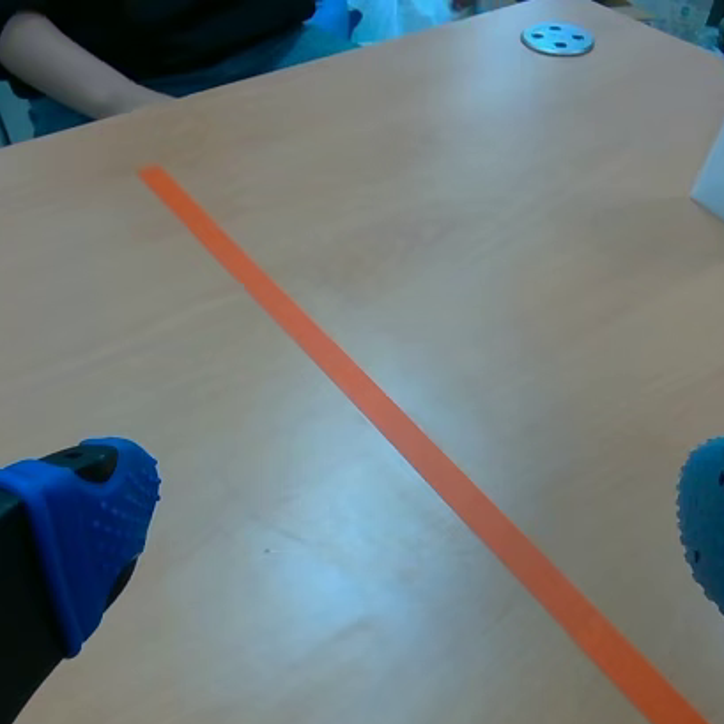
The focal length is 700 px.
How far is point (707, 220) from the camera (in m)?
0.54
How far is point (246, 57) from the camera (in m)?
0.91
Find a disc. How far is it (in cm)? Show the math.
Position in the image: (556, 38)
Edges: (521, 39), (593, 39)
Apparent size = 593 - 521 = 72 px
True size ≈ 7.8 cm
Depth = focal length * true size / apparent size = 700 * 7.8 / 72 = 75.8 cm
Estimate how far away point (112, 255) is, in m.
0.49
